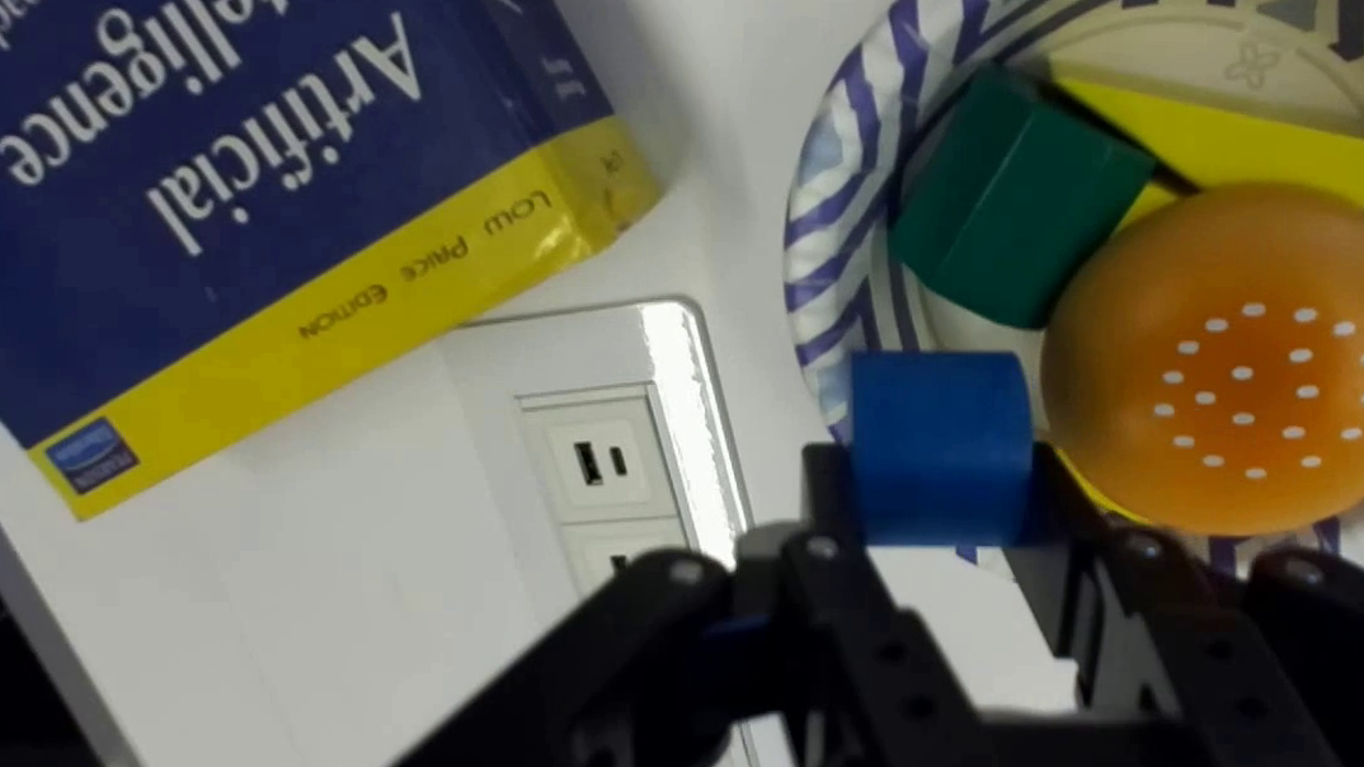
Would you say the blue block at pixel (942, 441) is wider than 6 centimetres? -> Nope
